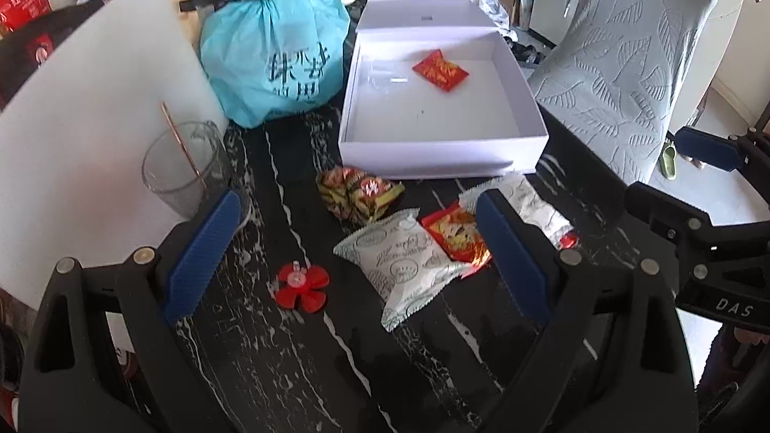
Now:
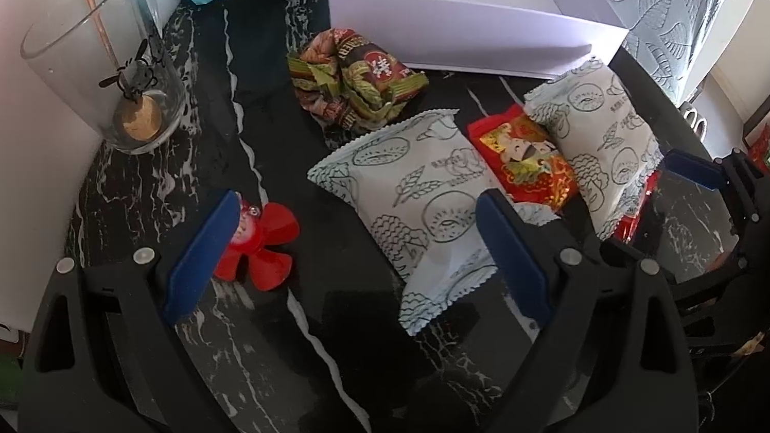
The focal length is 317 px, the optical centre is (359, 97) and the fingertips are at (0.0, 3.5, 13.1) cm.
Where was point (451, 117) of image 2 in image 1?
[413, 215]
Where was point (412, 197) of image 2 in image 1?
[384, 261]
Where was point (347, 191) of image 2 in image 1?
[355, 258]
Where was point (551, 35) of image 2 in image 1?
[484, 155]
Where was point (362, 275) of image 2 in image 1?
[364, 302]
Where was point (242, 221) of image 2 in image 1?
[299, 275]
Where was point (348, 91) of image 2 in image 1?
[352, 205]
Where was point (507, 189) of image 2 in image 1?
[448, 253]
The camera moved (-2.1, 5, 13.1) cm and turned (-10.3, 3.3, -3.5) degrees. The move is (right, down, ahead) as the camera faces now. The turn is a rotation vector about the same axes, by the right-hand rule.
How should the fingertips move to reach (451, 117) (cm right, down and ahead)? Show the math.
Match in image 1: (413, 215)
Lens distortion: small
Corrected for the turn = (413, 215) rotated by (10.3, -3.3, 3.5) degrees = (387, 155)
Disparity in x = 387 − 451 = -64 px
Pixels from centre = 387 − 359 = 28 px
Depth = (focal length × move right − pixels from centre × move ahead) ÷ disparity = (317 × (-2.1) − 28 × 13.1) ÷ (-64) = (-665.7 − 366.8) ÷ (-64) = -1032.5 ÷ (-64) = 16.1 cm
Right of the camera = (x − centre x) × depth ÷ focal length = (451 − 359) × 16.1 ÷ 317 = 4.7 cm
Down from the camera = (y − centre y) × depth ÷ focal length = (117 − 97) × 16.1 ÷ 317 = 1.0 cm
From the fingertips = (right, down, depth) − fingertips = (4.7, 1.0, 16.1) − (0.0, 3.5, 13.1) = (4.7, -2.5, 3.0) cm
Would the fingertips close on that exact spot? no
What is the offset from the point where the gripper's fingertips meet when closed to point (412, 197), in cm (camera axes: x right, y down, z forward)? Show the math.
Match in image 1: (384, 261)
Lens distortion: significant, but it mostly cancels in the depth
Corrected for the turn = (384, 261) rotated by (10.3, -3.3, 3.5) degrees = (357, 195)
Disparity in x = 357 − 412 = -55 px
Pixels from centre = 357 − 359 = -2 px
Depth = (focal length × move right − pixels from centre × move ahead) ÷ disparity = (317 × (-2.1) − (-2) × 13.1) ÷ (-55) = (-665.7 − (-26.2)) ÷ (-55) = -639.5 ÷ (-55) = 11.6 cm
Right of the camera ≈ 2.0 cm
Down from the camera ≈ 3.8 cm
From the fingertips = (right, down, depth) − fingertips = (2.0, 3.8, 11.6) − (0.0, 3.5, 13.1) = (2.0, 0.3, -1.5) cm
Would the fingertips close on that exact spot? maybe
